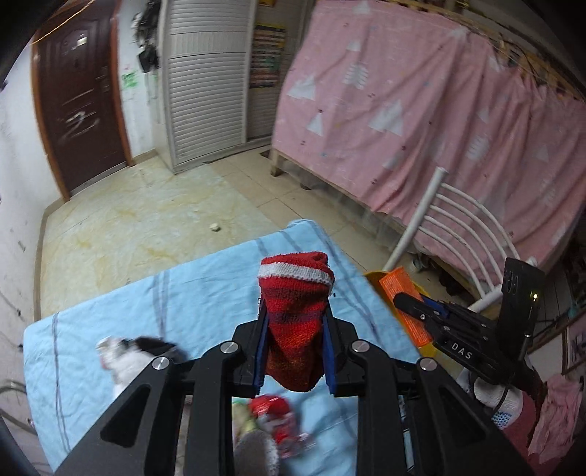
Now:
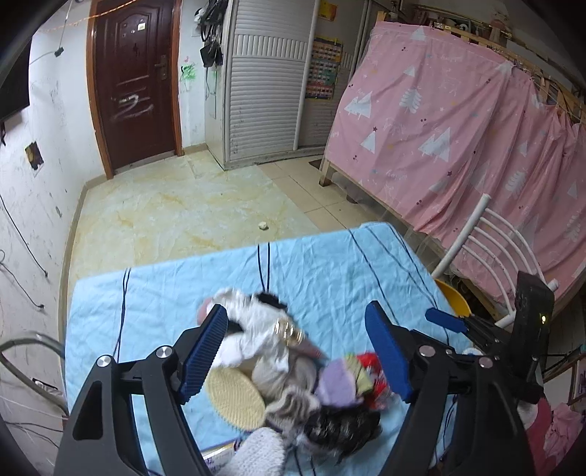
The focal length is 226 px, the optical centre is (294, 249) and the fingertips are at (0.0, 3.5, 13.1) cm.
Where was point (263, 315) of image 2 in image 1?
[131, 366]
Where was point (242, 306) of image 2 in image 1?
[115, 357]
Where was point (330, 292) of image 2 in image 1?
[230, 320]
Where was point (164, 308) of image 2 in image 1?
[83, 350]
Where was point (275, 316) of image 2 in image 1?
[143, 366]
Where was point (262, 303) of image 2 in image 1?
[138, 350]
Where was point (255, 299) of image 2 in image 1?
[133, 345]
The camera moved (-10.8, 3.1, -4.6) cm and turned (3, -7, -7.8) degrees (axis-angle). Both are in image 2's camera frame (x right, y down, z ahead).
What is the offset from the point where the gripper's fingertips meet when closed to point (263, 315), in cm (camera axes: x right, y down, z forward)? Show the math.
Same point in image 1: (131, 366)
Lens distortion: too large to triangulate
Depth by eye ≈ 19.5 cm
Right of the camera ≈ -2.8 cm
Down from the camera ≈ 5.9 cm
Offset = (right, down, depth) − fingertips = (-2.8, 5.9, 19.5) − (0.0, 3.5, 13.1) = (-2.8, 2.4, 6.4) cm
If I closed now, would that point be between the fingertips? no
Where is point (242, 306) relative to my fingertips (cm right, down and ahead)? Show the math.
Same point in image 1: (115, 357)
Lens distortion: too large to triangulate
Depth by eye ≈ 19.8 cm
Right of the camera ≈ -4.7 cm
Down from the camera ≈ 5.2 cm
Offset = (right, down, depth) − fingertips = (-4.7, 5.2, 19.8) − (0.0, 3.5, 13.1) = (-4.7, 1.7, 6.7) cm
If I closed now, would that point be between the fingertips? no
